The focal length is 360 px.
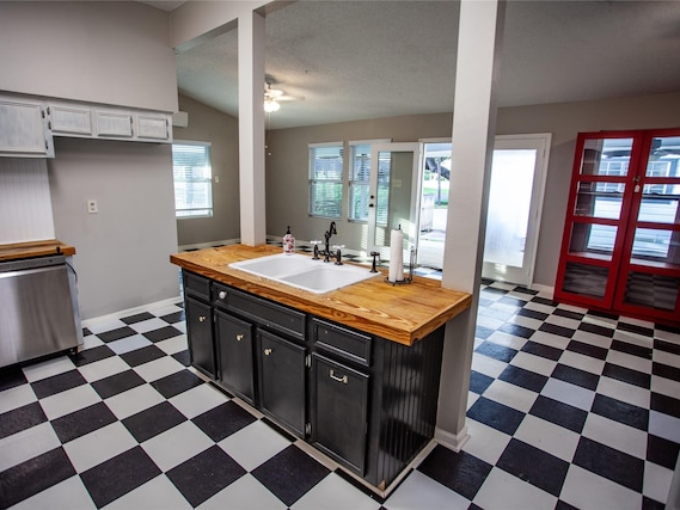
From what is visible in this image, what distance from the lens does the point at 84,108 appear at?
9.47ft

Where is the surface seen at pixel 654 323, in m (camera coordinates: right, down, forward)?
(3.17, 0.69, 3.79)

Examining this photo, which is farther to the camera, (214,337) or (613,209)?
(613,209)

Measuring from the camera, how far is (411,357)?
1674 mm

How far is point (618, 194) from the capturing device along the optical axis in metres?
3.91

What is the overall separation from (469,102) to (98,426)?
2.59 metres

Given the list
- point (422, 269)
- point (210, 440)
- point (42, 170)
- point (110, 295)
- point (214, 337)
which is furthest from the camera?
point (422, 269)

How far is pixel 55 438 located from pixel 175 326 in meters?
1.47

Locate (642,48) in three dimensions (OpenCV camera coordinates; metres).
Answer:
(2.31, -1.58, 2.87)

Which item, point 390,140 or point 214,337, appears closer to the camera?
point 214,337

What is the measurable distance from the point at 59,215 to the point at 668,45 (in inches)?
196

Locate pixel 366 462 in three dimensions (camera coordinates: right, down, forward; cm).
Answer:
(12, 94, 165)

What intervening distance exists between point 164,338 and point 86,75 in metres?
2.26

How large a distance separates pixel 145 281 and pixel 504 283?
444cm

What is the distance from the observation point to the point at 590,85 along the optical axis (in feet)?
12.0

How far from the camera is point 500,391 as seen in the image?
2.54 metres

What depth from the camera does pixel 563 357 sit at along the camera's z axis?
3.03 m

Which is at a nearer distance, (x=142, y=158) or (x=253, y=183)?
(x=253, y=183)

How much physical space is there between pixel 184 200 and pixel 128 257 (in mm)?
3156

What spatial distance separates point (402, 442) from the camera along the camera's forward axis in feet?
5.71

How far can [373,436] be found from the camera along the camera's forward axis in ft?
5.23

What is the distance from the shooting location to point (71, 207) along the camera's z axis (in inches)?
121

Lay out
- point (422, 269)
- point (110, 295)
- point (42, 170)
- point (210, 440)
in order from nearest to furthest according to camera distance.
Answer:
point (210, 440) < point (42, 170) < point (110, 295) < point (422, 269)
